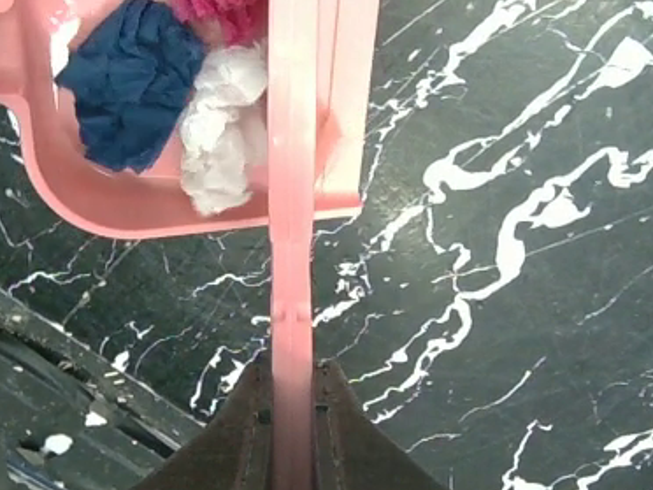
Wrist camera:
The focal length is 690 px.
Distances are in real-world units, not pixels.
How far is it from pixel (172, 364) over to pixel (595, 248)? About 20.2 cm, straight-line.
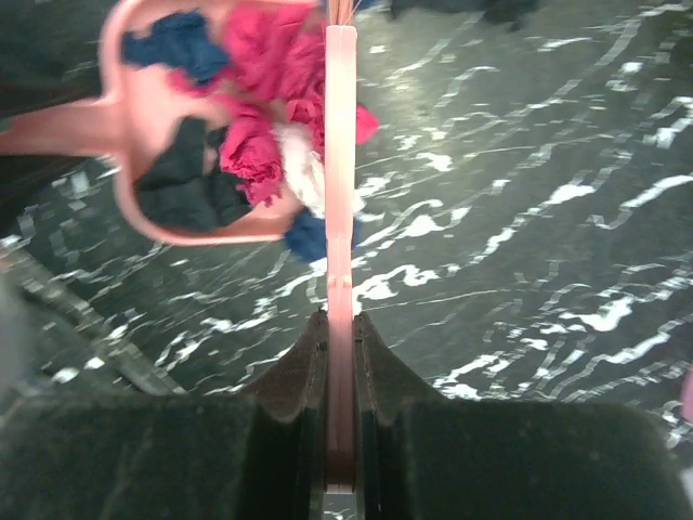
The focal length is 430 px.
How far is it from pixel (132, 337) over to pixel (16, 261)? About 9.9 cm, straight-line.
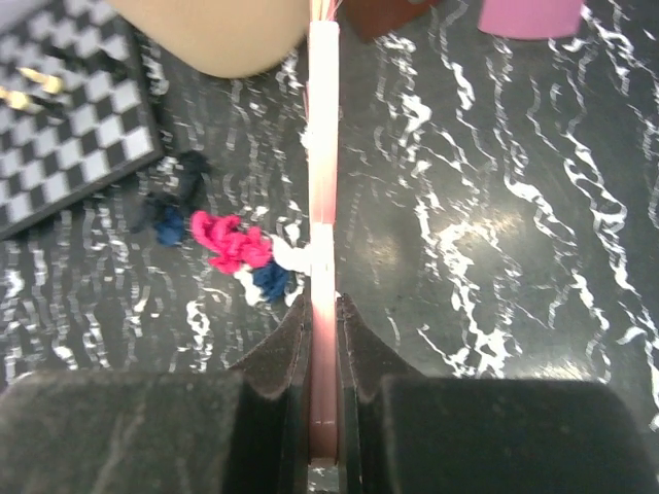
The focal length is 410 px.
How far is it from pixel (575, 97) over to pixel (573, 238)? About 13.8 cm, straight-line.
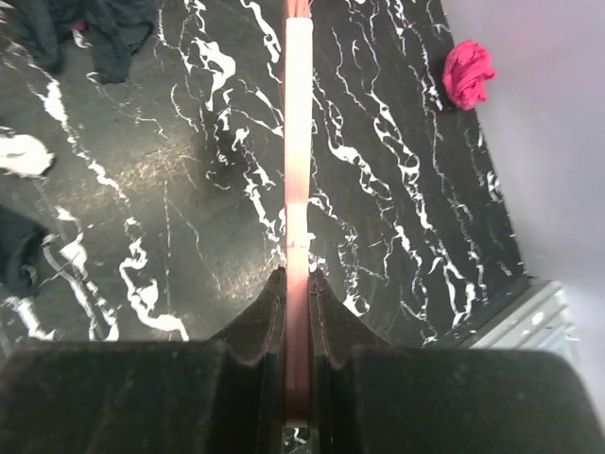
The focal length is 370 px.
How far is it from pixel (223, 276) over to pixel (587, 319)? About 46.7 cm, straight-line.
